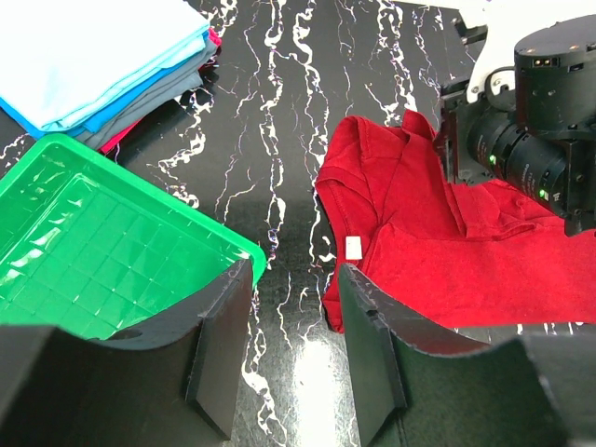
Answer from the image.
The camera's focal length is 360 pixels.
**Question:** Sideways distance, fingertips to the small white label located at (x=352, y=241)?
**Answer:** 61 mm right

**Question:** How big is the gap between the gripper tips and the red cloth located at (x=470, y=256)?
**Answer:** 350 mm

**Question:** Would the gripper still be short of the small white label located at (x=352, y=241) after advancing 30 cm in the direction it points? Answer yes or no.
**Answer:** No

